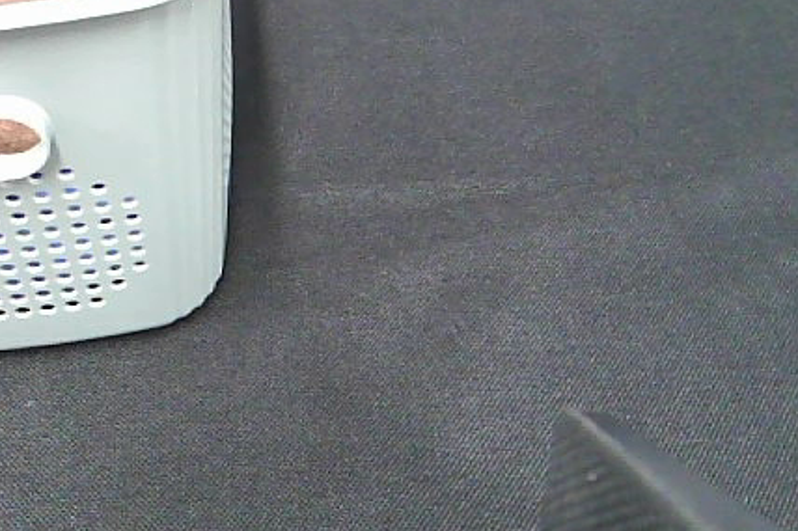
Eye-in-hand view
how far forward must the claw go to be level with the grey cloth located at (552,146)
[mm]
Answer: 386 millimeters
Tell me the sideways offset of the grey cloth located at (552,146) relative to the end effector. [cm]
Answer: Right 16 centimeters
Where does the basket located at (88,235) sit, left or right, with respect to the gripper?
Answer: Left
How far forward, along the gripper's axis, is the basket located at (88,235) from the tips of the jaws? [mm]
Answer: 230 millimeters
